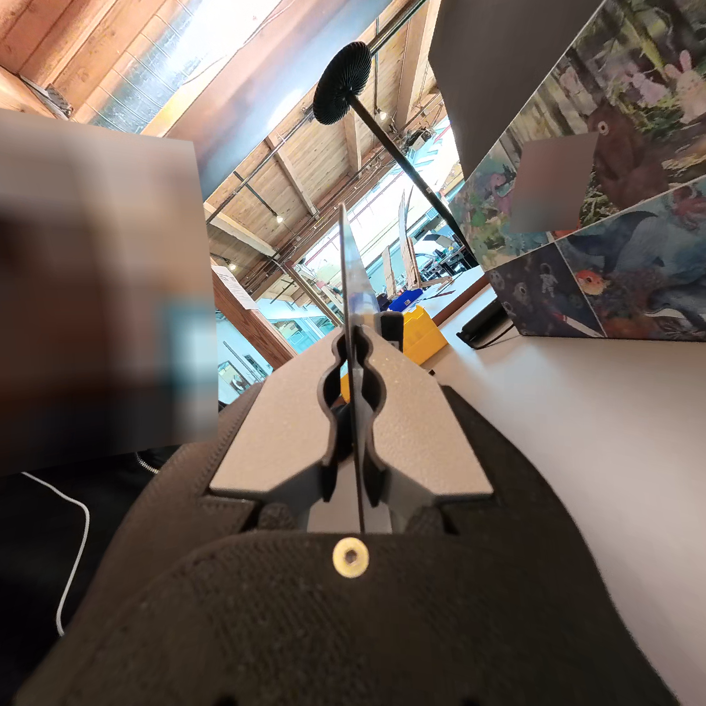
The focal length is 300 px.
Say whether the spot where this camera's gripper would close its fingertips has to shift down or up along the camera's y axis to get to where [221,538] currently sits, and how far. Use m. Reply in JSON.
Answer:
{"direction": "down", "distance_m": 0.049}

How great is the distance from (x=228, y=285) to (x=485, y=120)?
6.948 feet

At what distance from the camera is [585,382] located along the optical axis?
26.7 centimetres

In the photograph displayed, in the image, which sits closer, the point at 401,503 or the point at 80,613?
the point at 80,613

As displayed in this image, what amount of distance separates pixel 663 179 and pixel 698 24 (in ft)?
0.232

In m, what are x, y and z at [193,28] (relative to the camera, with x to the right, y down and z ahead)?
(-0.887, -1.807, 1.648)

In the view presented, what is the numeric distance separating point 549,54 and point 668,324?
0.242 meters

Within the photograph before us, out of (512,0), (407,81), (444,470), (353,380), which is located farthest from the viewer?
(407,81)

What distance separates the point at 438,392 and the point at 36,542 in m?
0.348

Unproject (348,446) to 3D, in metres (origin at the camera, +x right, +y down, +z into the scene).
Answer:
(-0.009, 0.178, 0.562)

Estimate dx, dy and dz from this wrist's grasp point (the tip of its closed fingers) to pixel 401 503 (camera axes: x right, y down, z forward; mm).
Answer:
(12, 51, -82)

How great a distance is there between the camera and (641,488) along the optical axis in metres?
0.167

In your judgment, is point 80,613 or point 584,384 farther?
point 584,384

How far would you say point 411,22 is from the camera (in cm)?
393.2

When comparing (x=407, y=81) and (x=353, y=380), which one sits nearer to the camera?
(x=353, y=380)

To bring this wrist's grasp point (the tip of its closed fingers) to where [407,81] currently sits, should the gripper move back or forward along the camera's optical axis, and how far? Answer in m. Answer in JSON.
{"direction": "forward", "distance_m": 4.723}

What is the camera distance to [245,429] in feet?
0.257

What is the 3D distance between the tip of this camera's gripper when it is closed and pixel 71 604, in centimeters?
31.3

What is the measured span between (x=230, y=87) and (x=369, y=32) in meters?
2.355

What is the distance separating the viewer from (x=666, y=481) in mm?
162

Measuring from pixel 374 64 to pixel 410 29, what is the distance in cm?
58.6

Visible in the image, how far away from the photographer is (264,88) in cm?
222.8

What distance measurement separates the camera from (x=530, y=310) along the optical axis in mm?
384

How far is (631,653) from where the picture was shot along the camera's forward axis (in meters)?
0.043

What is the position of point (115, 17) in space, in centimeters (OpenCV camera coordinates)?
(-153.3, -216.2, 191.0)

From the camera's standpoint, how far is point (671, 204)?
0.184 meters

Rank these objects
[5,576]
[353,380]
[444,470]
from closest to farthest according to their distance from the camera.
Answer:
1. [444,470]
2. [353,380]
3. [5,576]
